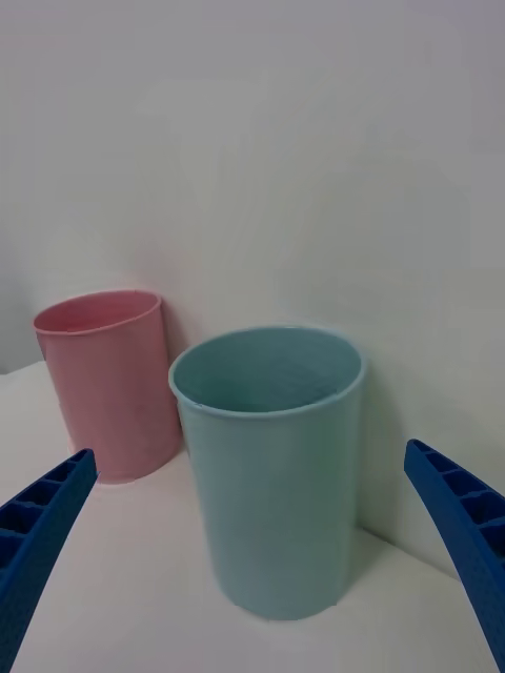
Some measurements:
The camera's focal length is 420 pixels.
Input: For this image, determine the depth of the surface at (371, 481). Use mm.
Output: ~423 millimetres.
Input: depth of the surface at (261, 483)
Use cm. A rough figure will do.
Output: ~31 centimetres.
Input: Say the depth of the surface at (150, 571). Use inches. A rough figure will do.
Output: ~17 inches.
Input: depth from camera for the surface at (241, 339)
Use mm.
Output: ~418 millimetres.
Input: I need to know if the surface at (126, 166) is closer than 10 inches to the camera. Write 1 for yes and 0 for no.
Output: 0
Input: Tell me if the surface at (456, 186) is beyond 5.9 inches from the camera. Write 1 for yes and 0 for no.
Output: 1
